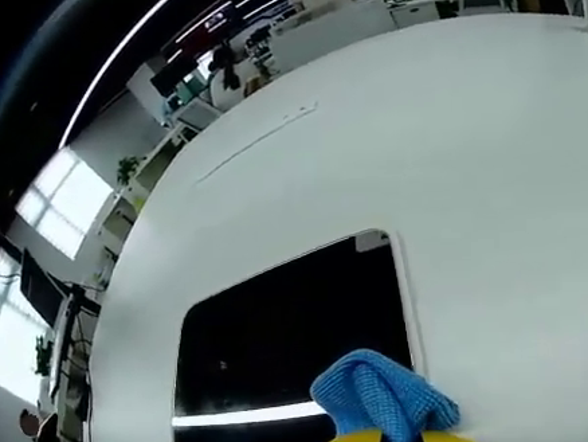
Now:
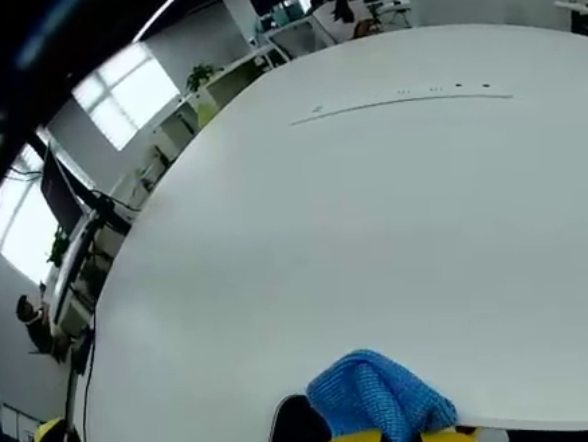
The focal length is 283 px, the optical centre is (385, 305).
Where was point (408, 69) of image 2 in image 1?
[260, 117]
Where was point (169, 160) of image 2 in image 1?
[118, 254]
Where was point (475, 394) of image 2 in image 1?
[260, 263]
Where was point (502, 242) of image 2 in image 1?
[280, 192]
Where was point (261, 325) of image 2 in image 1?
[178, 291]
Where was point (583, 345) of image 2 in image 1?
[317, 213]
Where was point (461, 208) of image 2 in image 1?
[264, 188]
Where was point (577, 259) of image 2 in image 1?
[320, 176]
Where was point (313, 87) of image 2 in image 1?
[205, 155]
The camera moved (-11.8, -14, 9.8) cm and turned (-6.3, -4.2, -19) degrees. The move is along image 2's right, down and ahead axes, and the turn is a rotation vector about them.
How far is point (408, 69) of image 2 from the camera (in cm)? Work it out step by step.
Match in image 1: (260, 117)
Lens distortion: too large to triangulate
Depth ≈ 32.8 cm
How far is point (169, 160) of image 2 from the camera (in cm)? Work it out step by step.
Match in image 1: (118, 254)
Lens distortion: too large to triangulate
Depth ≈ 306.4 cm
